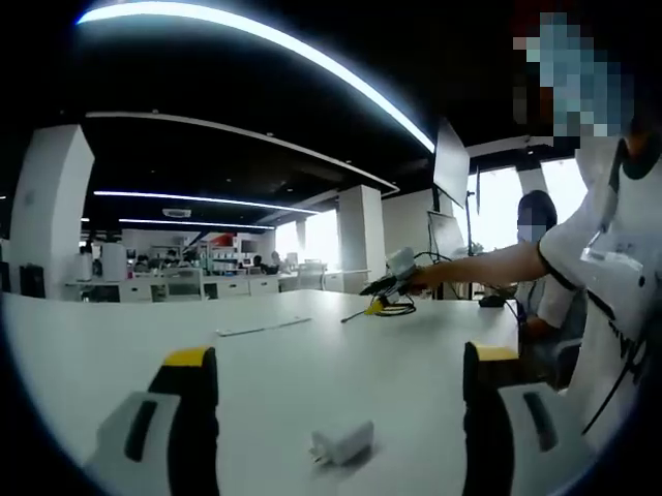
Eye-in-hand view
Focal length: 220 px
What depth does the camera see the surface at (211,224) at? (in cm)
587.7 centimeters
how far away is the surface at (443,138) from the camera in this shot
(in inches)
30.8 inches
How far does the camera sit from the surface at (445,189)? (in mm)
880 millimeters
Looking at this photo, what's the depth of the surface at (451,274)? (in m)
0.517 meters
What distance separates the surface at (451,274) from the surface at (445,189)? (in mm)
530 millimeters
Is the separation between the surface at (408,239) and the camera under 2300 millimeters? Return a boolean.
False
